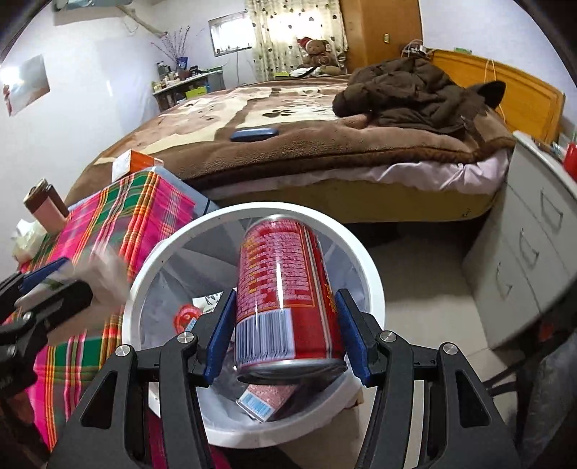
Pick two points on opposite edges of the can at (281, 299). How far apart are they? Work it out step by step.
Real size ≈ 4.6 cm
Endpoints: (236, 306), (331, 292)
Size in pixels = √((331 - 236)² + (306 - 292)²) = 96 px
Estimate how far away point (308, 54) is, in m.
1.740
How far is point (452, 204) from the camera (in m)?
0.490
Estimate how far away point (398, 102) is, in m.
0.515
